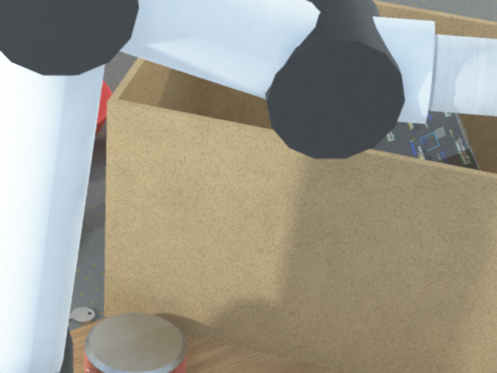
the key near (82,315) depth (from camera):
4.4 ft
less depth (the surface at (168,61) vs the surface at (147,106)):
the surface at (168,61)
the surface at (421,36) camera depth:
3.3 ft
